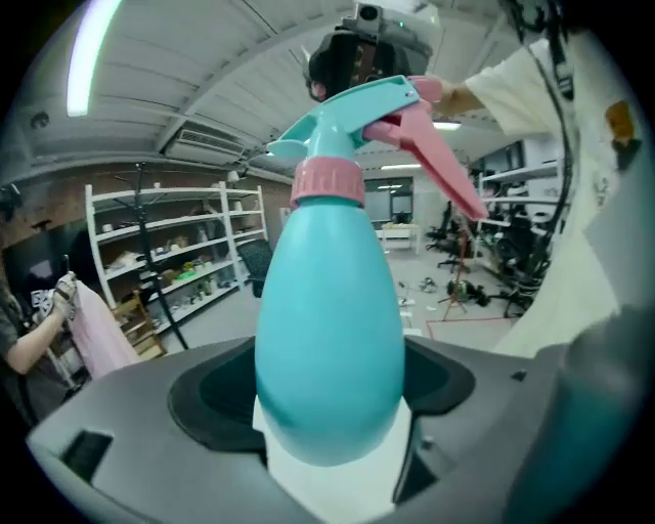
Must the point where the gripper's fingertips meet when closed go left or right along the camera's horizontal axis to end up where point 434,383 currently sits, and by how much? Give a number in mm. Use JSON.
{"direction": "right", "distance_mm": 33}

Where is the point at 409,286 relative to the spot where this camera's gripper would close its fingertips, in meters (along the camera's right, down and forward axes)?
(1.340, 0.325, 2.202)

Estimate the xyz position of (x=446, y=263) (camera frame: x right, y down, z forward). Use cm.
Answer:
(251.7, 1.5, 276.2)

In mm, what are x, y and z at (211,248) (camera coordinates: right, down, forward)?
(-2302, -293, 2658)

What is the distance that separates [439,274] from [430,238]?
7.591 ft

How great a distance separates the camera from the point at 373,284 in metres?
0.06

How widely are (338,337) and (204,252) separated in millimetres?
3431

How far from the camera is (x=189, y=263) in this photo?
215.3 cm

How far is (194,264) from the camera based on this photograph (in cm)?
221.9

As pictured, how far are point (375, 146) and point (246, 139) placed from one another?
10.451 feet

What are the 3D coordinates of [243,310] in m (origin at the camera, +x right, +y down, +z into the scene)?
(-1.308, 0.750, 2.188)

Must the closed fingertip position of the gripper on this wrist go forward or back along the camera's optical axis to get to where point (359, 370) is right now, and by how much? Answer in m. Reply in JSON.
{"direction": "back", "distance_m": 0.064}

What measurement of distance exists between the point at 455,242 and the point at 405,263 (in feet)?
3.82

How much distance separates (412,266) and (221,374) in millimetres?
3547

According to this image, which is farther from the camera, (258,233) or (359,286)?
(258,233)

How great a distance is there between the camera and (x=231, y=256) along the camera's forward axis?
2.73 meters

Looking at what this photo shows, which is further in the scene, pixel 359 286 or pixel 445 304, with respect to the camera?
pixel 445 304

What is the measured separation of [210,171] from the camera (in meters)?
2.64

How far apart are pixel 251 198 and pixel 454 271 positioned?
497.4 centimetres

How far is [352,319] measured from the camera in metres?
0.05

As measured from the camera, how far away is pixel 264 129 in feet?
7.73

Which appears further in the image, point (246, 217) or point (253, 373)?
point (246, 217)

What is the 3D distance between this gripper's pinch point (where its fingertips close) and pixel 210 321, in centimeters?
261.1

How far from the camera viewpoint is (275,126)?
2.33 metres

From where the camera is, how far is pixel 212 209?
2.66m

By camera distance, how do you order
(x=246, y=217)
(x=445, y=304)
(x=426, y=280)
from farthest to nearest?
(x=246, y=217) → (x=426, y=280) → (x=445, y=304)

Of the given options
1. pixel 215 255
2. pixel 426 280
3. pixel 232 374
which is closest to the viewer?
pixel 232 374
